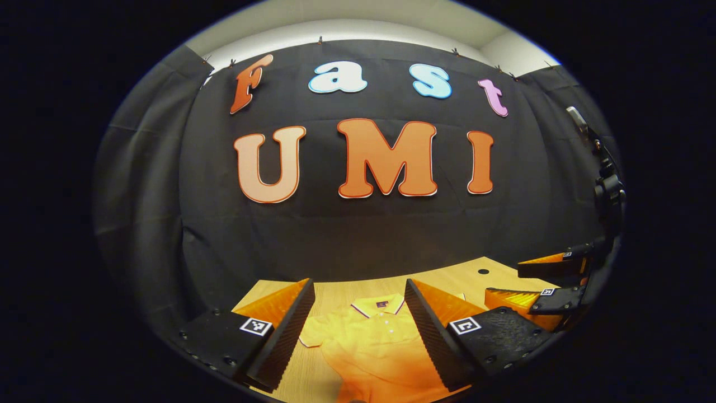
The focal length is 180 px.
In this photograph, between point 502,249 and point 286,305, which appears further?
point 502,249

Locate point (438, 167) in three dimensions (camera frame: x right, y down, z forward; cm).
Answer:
(32.7, -17.0, 65.9)

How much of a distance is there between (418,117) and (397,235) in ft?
1.82

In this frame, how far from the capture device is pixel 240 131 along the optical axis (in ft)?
1.89

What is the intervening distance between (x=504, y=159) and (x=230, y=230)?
136.0cm

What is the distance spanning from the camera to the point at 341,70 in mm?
578

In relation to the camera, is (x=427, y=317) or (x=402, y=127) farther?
(x=402, y=127)

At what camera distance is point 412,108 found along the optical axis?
61.5cm

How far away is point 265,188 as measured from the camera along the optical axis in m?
0.62

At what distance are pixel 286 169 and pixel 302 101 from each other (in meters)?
0.33

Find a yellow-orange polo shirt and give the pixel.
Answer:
(375, 347)

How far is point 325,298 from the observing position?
22.08 inches

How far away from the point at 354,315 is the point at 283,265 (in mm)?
394

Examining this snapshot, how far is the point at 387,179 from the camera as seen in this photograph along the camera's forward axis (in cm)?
64.4

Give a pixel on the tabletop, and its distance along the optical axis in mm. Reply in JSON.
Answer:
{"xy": [336, 303], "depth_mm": 528}

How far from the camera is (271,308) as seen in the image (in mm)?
89

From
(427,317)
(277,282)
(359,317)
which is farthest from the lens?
(277,282)

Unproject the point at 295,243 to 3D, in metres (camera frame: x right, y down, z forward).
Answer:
(-0.246, 0.173, 0.666)

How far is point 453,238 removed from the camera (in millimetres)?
702
